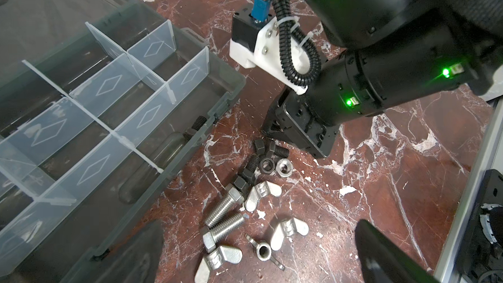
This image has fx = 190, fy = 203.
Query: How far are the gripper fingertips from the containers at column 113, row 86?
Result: 0.255m from the fingertips.
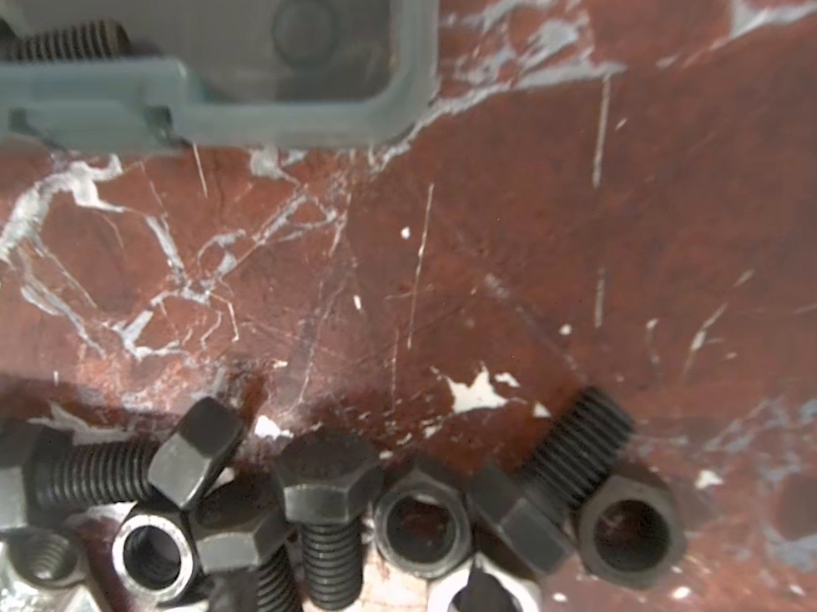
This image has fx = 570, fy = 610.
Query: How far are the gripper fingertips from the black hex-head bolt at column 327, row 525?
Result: 0.025m from the fingertips.
